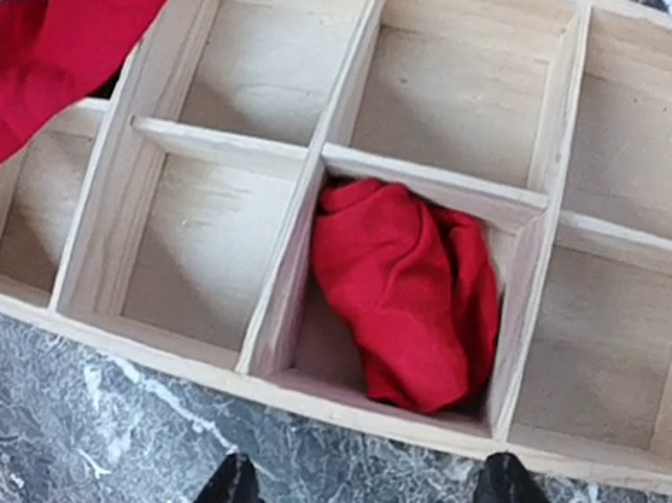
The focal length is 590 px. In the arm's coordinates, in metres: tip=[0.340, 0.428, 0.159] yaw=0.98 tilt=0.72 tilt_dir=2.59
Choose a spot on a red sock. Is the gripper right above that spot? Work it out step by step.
Red sock: pixel (23, 57)
Spot straight below the gripper: (384, 387)
Gap right in the image ≈ -0.145 m
Gap up in the image ≈ 0.122 m
Image right, in the arm's axes = (cos(yaw), sin(yaw)) = (cos(0.98), sin(0.98)) = (0.557, 0.830)
Image up, in the arm's axes = (-sin(yaw), cos(yaw)) = (-0.830, 0.557)
Move = gap right * image right + gap up * image up = -0.145 * (0.557, 0.830) + 0.122 * (-0.830, 0.557) = (-0.182, -0.052) m
Target = tip + move = (0.340, 0.428) + (-0.182, -0.052) = (0.158, 0.376) m
Distance to move = sqrt((-0.182)^2 + (-0.052)^2) = 0.189 m
Lined up (within 0.02 m)? 0.189 >= 0.02, so no
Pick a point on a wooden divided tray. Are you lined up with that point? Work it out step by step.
Wooden divided tray: pixel (602, 127)
Spot straight below the gripper: (384, 387)
Gap right in the image ≈ 0.088 m
Gap up in the image ≈ 0.100 m
Image right, in the arm's axes = (cos(yaw), sin(yaw)) = (cos(0.98), sin(0.98)) = (0.557, 0.830)
Image up, in the arm's axes = (-sin(yaw), cos(yaw)) = (-0.830, 0.557)
Move = gap right * image right + gap up * image up = 0.088 * (0.557, 0.830) + 0.100 * (-0.830, 0.557) = (-0.034, 0.129) m
Target = tip + move = (0.340, 0.428) + (-0.034, 0.129) = (0.306, 0.557) m
Distance to move = sqrt((-0.034)^2 + 0.129^2) = 0.133 m
Lined up (within 0.02 m)? 0.133 >= 0.02, so no
